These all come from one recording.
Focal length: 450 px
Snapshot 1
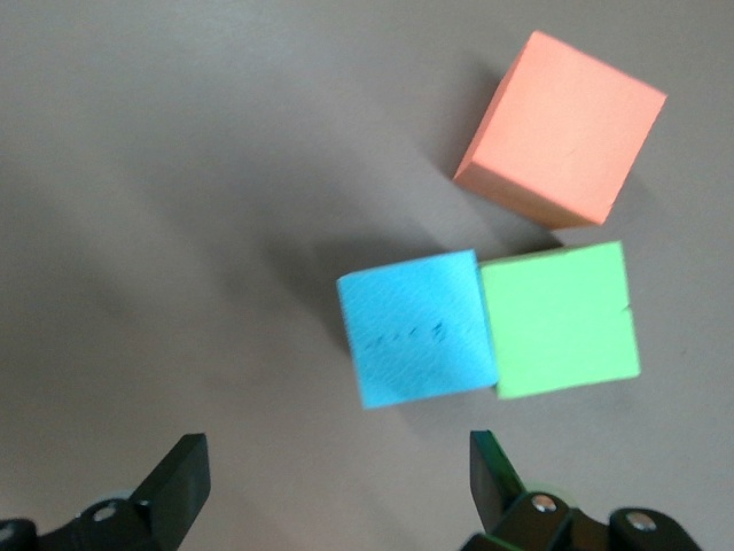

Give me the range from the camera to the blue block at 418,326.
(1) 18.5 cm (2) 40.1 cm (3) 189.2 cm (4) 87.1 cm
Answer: (1)
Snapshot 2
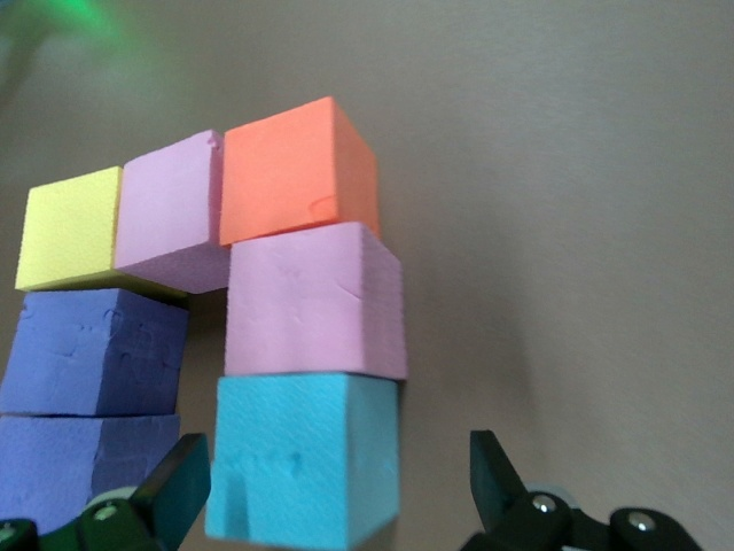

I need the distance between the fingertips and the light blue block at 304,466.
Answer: 1.6 cm
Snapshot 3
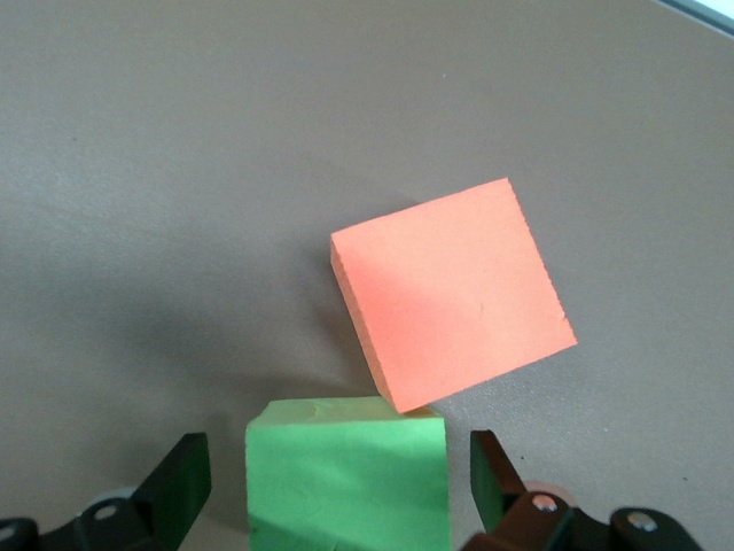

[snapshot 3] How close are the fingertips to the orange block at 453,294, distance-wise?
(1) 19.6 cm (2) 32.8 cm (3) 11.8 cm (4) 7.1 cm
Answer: (4)
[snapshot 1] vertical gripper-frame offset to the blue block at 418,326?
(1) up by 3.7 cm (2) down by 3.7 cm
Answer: (1)
